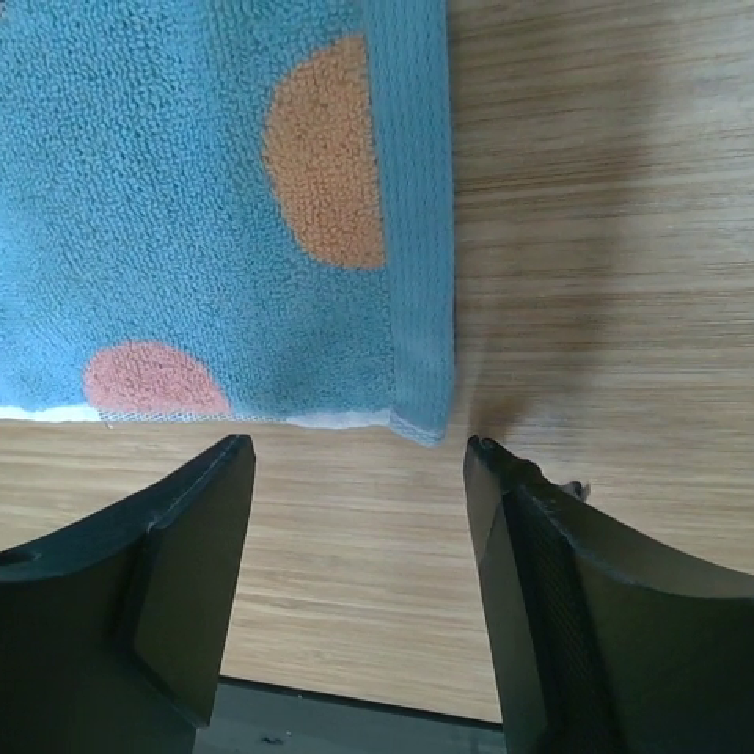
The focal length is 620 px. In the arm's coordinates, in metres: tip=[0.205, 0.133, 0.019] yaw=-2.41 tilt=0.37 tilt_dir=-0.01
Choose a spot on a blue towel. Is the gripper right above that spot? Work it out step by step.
Blue towel: pixel (143, 208)
Going straight down, the gripper lands at: (368, 424)
Gap right in the picture ≈ -0.049 m
Gap up in the picture ≈ 0.055 m
Picture right, in the arm's axes = (cos(yaw), sin(yaw)) = (cos(-2.41), sin(-2.41)) = (-0.744, -0.668)
Picture up, in the arm's axes = (-sin(yaw), cos(yaw)) = (0.668, -0.744)
Move = gap right × picture right + gap up × picture up = -0.049 × (-0.744, -0.668) + 0.055 × (0.668, -0.744) = (0.073, -0.008) m
New position = tip + move = (0.205, 0.133) + (0.073, -0.008) = (0.278, 0.125) m
Distance to move = √(0.073² + (-0.008)²) = 0.073 m
Lined up (within 0.02 m)? 0.073 ≥ 0.02, so no
